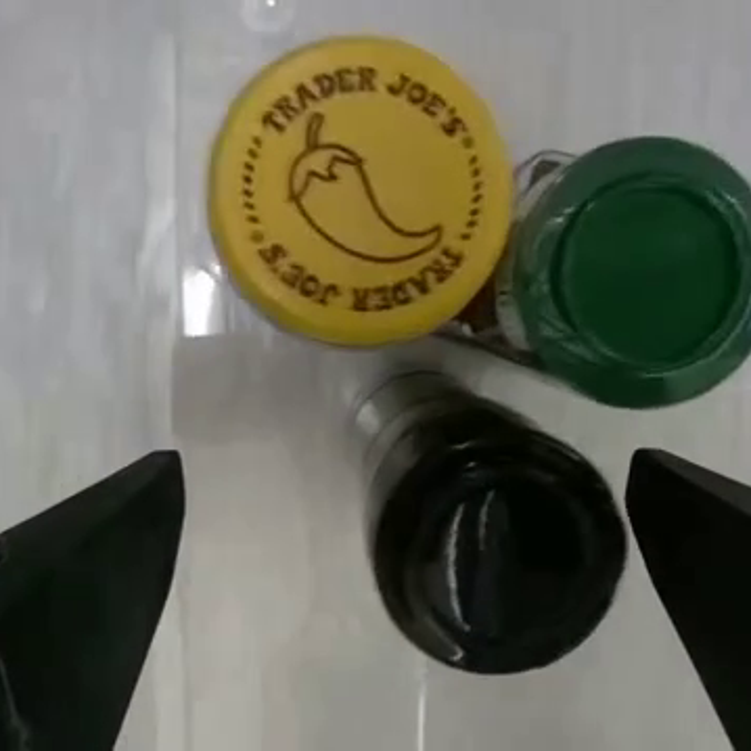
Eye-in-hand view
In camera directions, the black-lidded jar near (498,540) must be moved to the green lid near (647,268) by 0.02 m to the right, 0.05 m up and 0.00 m back.
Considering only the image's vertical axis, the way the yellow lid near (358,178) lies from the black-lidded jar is up.
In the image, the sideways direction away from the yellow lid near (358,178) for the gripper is right.
